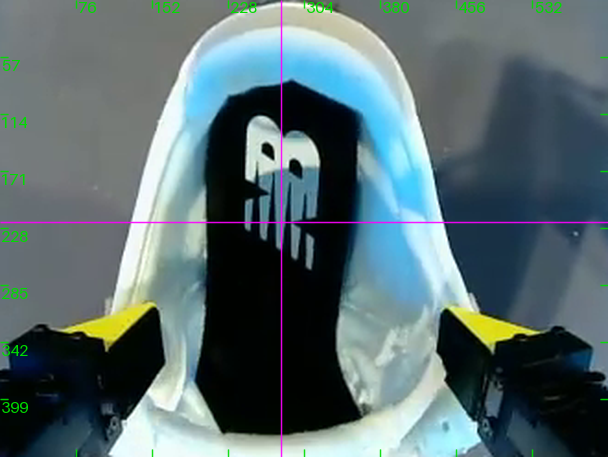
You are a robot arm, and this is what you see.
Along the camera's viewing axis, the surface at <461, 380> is 9.1cm out.
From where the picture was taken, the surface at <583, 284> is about 22.1cm away.
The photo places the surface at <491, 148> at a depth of 19.8cm.
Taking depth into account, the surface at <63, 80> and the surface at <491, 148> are 24.1cm apart.
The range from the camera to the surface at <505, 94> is 19.3cm.
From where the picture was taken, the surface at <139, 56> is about 17.3cm away.
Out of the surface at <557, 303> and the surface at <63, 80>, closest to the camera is the surface at <63, 80>.
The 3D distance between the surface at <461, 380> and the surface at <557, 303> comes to 18.3cm.
